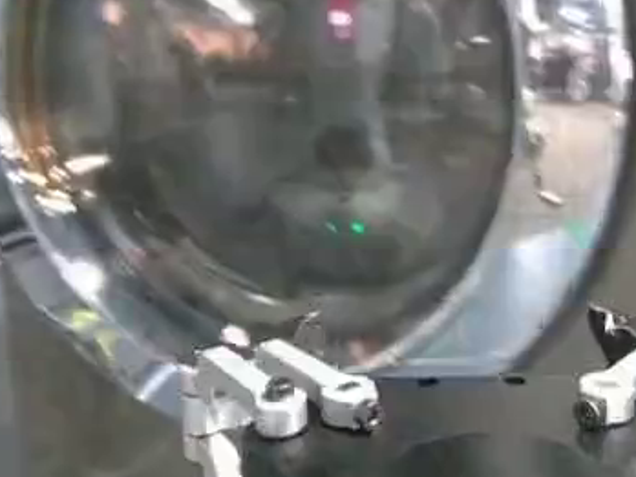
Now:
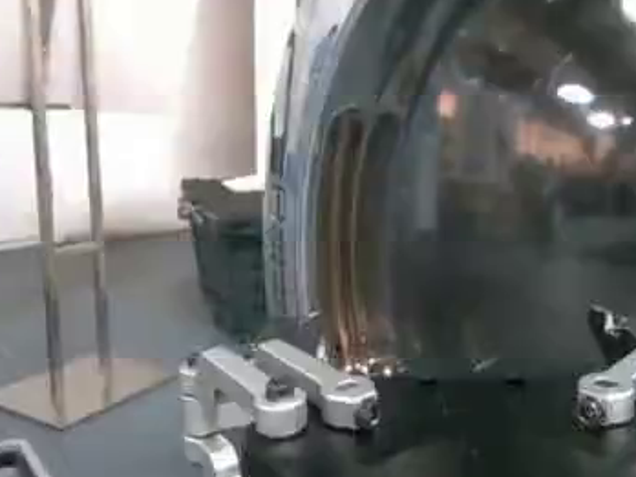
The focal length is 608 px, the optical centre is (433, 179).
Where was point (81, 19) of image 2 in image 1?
out of view
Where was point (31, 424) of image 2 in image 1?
out of view
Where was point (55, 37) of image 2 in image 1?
out of view
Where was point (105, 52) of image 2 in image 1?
out of view
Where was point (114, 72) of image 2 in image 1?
out of view
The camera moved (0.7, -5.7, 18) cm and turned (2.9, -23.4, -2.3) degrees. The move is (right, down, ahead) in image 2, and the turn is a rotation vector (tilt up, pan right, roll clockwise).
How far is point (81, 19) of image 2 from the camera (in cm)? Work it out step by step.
In image 1: out of view, so can't triangulate
Estimated depth ≈ 145.7 cm
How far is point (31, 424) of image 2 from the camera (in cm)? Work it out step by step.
In image 1: out of view, so can't triangulate
Estimated depth ≈ 128.2 cm
